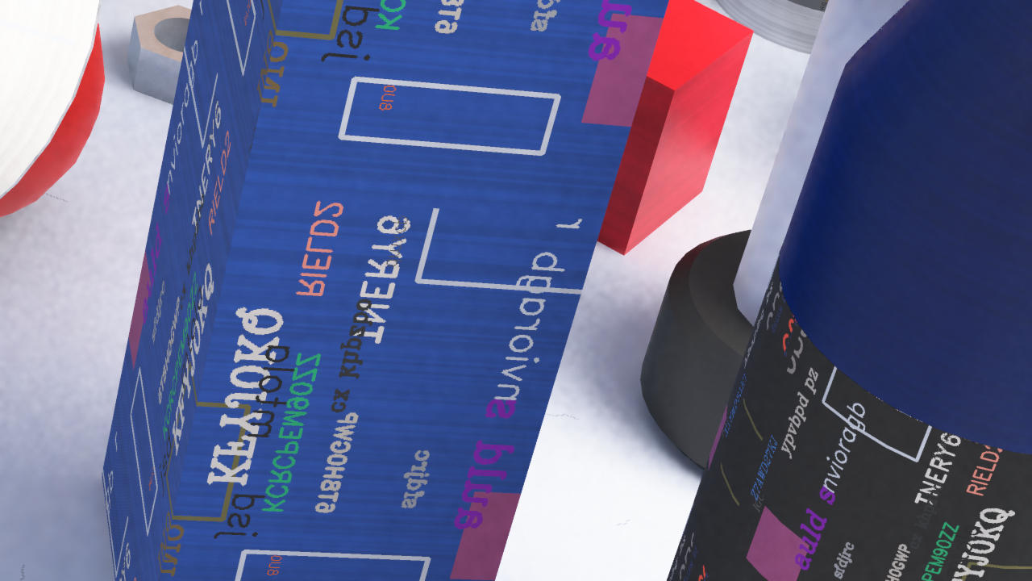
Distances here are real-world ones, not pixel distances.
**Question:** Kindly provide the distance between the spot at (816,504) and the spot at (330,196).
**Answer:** The distance is about 0.104 metres.

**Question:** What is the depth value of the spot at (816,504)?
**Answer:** The camera is 0.519 metres from the spot at (816,504).

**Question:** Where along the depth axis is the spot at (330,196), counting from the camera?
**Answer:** The depth is 0.545 metres.

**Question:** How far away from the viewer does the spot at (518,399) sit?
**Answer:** The spot at (518,399) sits about 0.583 metres away.

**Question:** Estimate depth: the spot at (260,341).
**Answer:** The spot at (260,341) sits about 0.563 metres away.

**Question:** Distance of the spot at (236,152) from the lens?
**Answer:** 0.548 metres.

